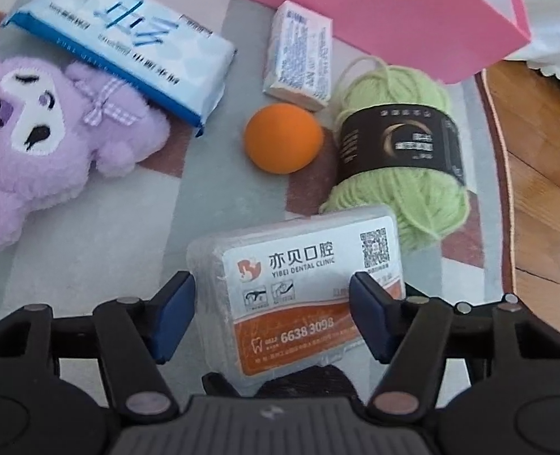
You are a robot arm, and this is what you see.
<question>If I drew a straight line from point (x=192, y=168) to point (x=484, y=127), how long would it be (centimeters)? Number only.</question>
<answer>31.7</answer>
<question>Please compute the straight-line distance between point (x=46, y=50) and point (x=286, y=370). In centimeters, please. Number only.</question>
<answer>20.8</answer>
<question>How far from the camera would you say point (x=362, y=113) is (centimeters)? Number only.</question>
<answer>23.5</answer>
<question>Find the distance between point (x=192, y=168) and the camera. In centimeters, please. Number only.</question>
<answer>22.5</answer>
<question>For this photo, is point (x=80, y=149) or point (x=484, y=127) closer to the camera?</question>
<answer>point (x=80, y=149)</answer>
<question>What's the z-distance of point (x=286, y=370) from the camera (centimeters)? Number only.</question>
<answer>14.8</answer>
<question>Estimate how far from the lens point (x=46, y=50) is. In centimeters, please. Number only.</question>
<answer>19.8</answer>
